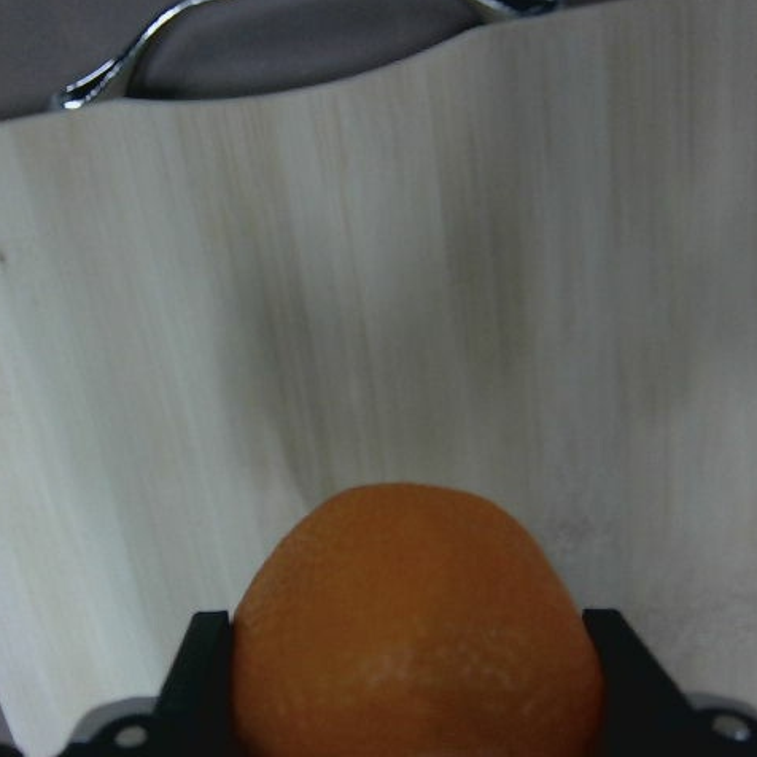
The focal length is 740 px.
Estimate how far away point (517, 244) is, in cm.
20.6
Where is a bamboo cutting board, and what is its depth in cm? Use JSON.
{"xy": [522, 264], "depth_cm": 20.8}
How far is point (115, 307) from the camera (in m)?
0.205
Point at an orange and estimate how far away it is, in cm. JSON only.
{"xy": [409, 625], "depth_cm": 11.3}
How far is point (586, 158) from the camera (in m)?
0.200
